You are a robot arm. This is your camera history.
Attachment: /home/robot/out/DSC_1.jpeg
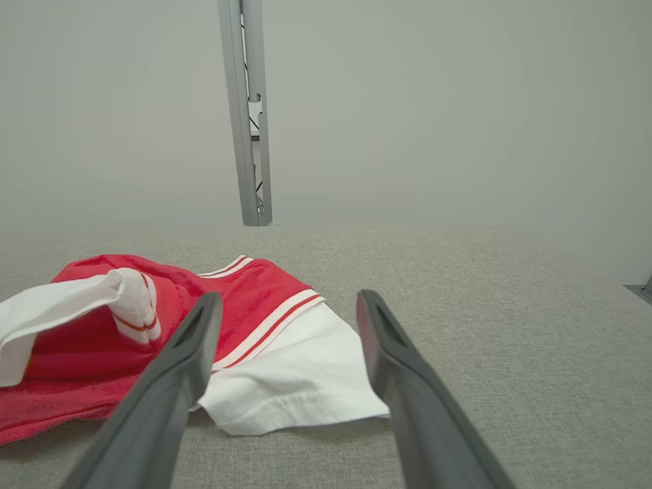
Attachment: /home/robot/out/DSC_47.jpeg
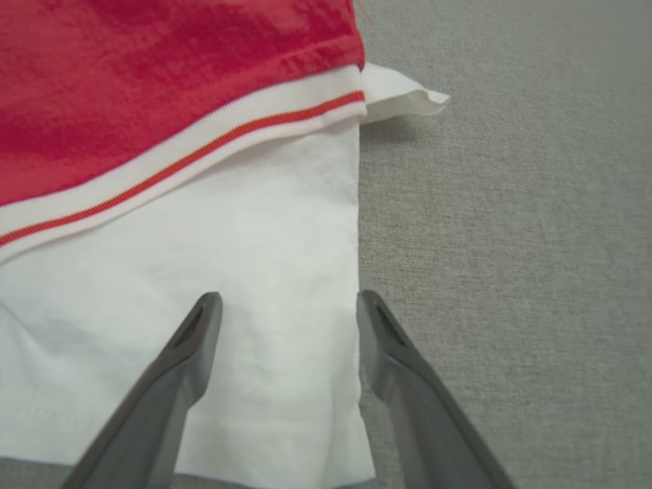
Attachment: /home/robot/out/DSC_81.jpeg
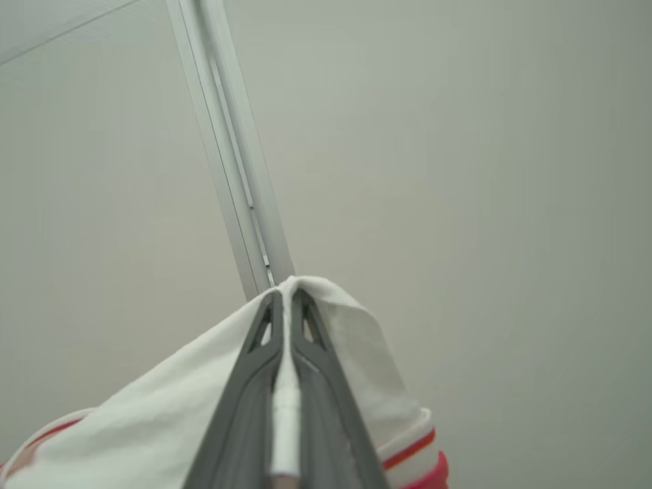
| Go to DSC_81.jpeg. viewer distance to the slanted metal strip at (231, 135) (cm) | 49.6 |
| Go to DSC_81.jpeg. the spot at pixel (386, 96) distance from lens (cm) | 47.7 |
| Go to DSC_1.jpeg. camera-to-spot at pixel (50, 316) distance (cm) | 13.6 |
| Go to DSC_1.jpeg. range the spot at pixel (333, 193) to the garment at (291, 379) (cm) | 60.2 |
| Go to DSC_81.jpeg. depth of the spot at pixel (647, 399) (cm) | 41.8 |
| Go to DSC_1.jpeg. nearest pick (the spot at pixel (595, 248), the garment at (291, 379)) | garment at (291, 379) |
